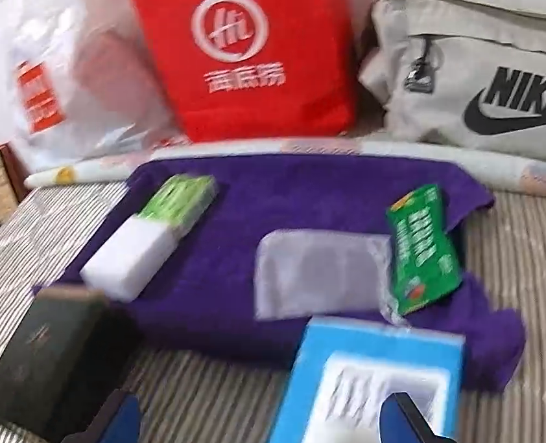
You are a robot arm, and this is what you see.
How much more distant from the viewpoint is the spot at (388, 85) than the spot at (515, 274), in meters? Answer: 0.132 m
What depth would a depth sensor at the camera report for the spot at (406, 293), in meters? Answer: 0.274 m
camera distance: the spot at (424, 438) less than the spot at (465, 344)? (Y/N) Answer: Y
Looking at this photo, what's the depth of the spot at (325, 6), in meters? Answer: 0.376 m
